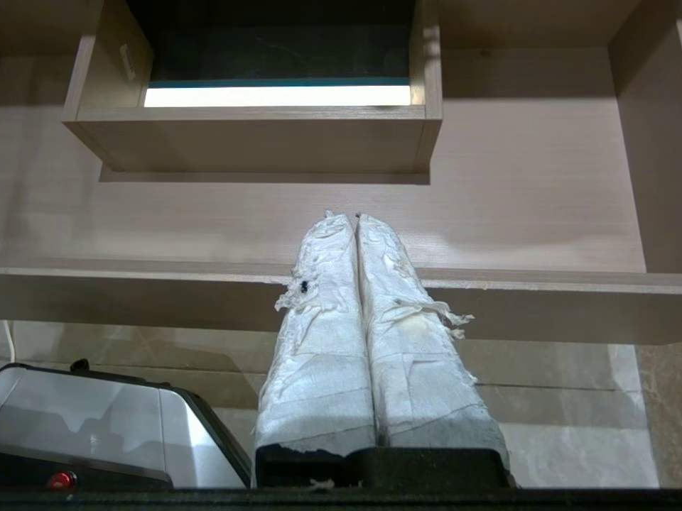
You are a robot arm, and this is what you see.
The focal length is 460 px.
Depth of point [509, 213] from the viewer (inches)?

Approx. 21.8 in.

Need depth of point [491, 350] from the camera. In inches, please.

Approx. 29.2 in.

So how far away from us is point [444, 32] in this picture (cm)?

Approx. 60.1 cm.

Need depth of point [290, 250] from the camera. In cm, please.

Approx. 54.8 cm.

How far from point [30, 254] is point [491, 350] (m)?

Approx. 0.676 m.

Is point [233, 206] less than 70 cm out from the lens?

Yes.

